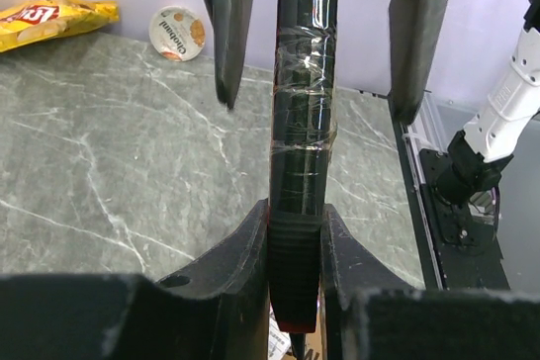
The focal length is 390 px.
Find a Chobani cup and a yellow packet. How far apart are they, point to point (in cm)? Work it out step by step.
Chobani cup: pixel (176, 32), depth ≈ 67.9 cm
Yellow packet: pixel (38, 20), depth ≈ 56.5 cm
Offset in the image plane ≈ 16.6 cm
Depth offset = 67.9 - 56.5 = 11.4 cm
Distance = √(offset in the image plane² + depth offset²) = √(16.6² + 11.4²) = 20.1 cm
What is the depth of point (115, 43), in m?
0.680
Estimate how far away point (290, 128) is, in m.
0.109
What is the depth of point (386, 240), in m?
0.591
